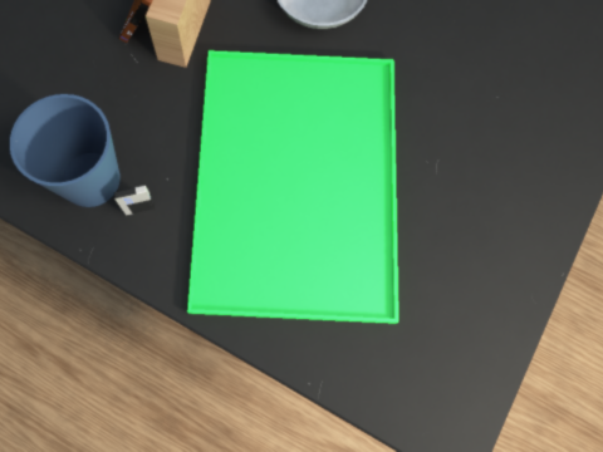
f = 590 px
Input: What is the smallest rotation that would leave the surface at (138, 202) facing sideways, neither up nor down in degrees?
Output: Around 0 deg
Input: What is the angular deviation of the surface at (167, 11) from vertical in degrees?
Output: Around 90 deg
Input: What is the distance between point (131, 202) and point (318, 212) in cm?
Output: Around 19.0 centimeters
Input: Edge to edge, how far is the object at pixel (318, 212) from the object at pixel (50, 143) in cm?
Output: Around 8.2 centimeters
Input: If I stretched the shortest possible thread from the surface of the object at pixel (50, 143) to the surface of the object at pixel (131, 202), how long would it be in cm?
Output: Around 1.3 centimeters
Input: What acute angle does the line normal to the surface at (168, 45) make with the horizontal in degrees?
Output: Around 0 deg
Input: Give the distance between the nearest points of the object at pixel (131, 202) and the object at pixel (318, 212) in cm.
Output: Around 4.3 centimeters
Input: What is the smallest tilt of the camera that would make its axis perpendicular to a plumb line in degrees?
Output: Around 73 deg
